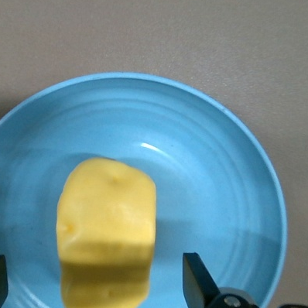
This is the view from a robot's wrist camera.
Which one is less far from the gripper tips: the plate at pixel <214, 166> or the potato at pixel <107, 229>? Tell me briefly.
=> Should be the potato.
